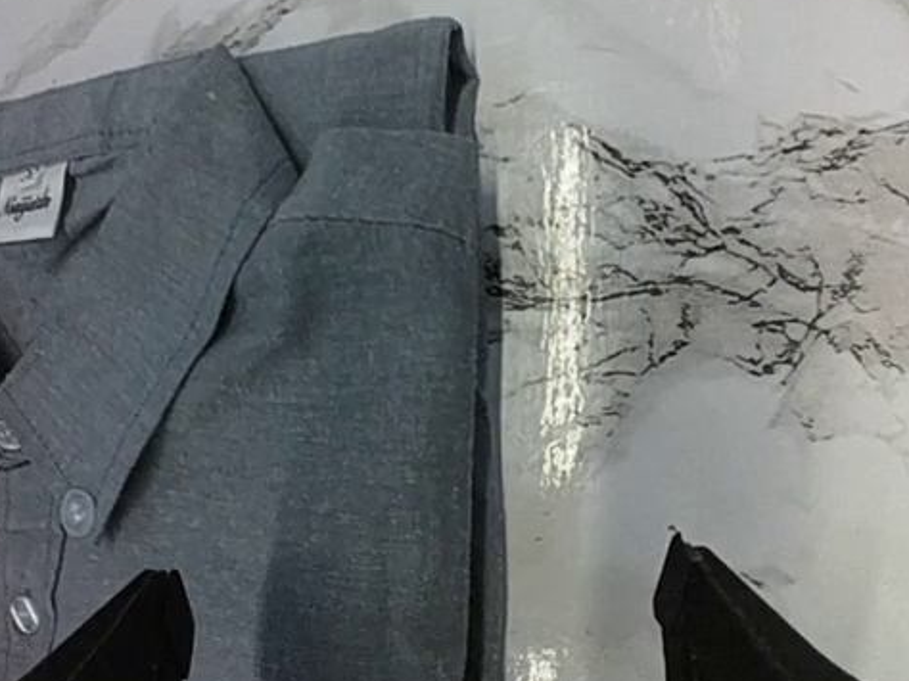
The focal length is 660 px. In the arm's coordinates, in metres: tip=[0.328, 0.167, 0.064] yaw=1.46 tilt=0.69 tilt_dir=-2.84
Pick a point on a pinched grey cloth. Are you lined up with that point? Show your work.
Pinched grey cloth: at (221, 382)
Going straight down, the gripper lands at: (456, 562)
Gap right in the image ≈ -0.051 m
Gap up in the image ≈ 0.036 m
Image right, in the arm's axes = (cos(yaw), sin(yaw)) = (cos(1.46), sin(1.46)) = (0.111, 0.994)
Image up, in the arm's axes = (-sin(yaw), cos(yaw)) = (-0.994, 0.111)
Move = gap right × image right + gap up × image up = -0.051 × (0.111, 0.994) + 0.036 × (-0.994, 0.111) = (-0.041, -0.047) m
Target = tip + move = (0.328, 0.167) + (-0.041, -0.047) = (0.287, 0.120) m
Distance to move = √((-0.041)² + (-0.047)²) = 0.062 m
Lined up (within 0.02 m)? 0.062 ≥ 0.02, so no
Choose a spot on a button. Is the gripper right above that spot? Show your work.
Button: at (77, 503)
Going straight down, the gripper lands at: (456, 562)
Gap right in the image ≈ -0.090 m
Gap up in the image ≈ 0.005 m
Image right, in the arm's axes = (cos(yaw), sin(yaw)) = (cos(1.46), sin(1.46)) = (0.111, 0.994)
Image up, in the arm's axes = (-sin(yaw), cos(yaw)) = (-0.994, 0.111)
Move = gap right × image right + gap up × image up = -0.090 × (0.111, 0.994) + 0.005 × (-0.994, 0.111) = (-0.015, -0.089) m
Target = tip + move = (0.328, 0.167) + (-0.015, -0.089) = (0.313, 0.078) m
Distance to move = √((-0.015)² + (-0.089)²) = 0.090 m
Lined up (within 0.02 m)? 0.090 ≥ 0.02, so no
